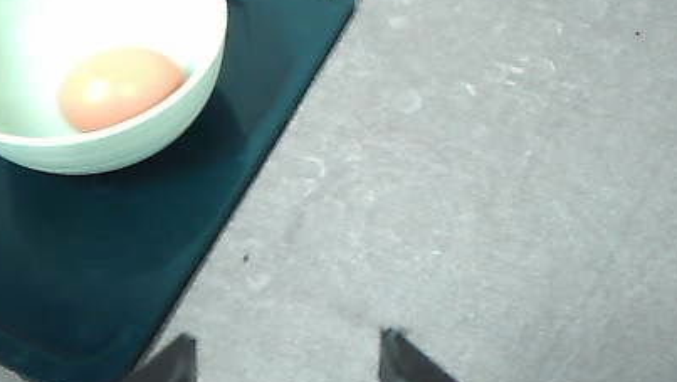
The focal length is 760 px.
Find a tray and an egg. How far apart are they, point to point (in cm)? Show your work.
Tray: pixel (52, 273), depth: about 33.4 cm
Egg: pixel (115, 84), depth: about 34.8 cm
Offset across the image: about 8.8 cm
Depth offset = 34.8 - 33.4 = 1.4 cm
Total distance = sqrt(offset across the image^2 + depth offset^2) = sqrt(8.8^2 + 1.4^2) = 8.9 cm
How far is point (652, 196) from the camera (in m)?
0.345
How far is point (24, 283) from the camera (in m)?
0.332
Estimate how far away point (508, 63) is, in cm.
39.5
